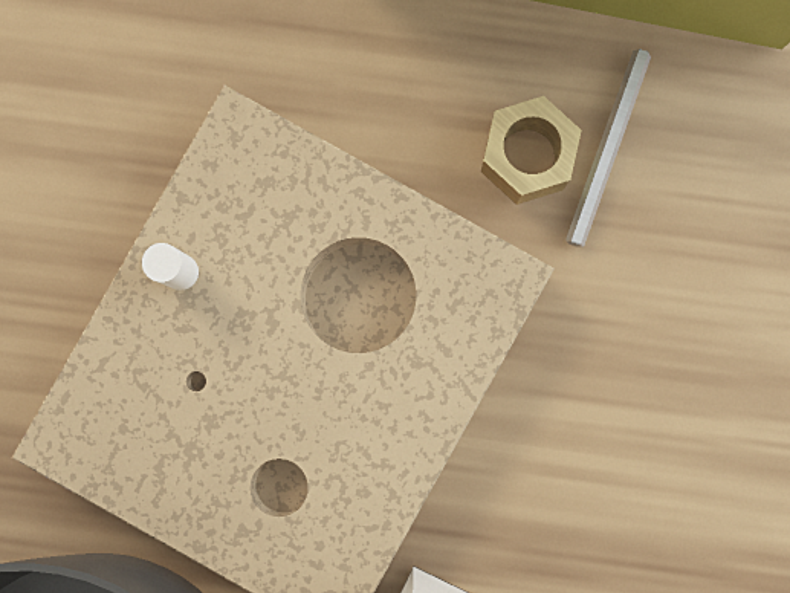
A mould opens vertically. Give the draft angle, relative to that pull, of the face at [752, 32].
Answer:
Roughly 0°
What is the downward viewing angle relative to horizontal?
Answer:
Roughly 84°
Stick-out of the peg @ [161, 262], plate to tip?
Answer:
Roughly 0.7 in
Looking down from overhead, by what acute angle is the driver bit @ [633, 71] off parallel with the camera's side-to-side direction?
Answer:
Roughly 70°
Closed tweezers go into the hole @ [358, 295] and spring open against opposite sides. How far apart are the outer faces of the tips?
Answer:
Roughly 1.3 in
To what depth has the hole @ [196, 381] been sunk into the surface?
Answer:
Roughly 0.2 in
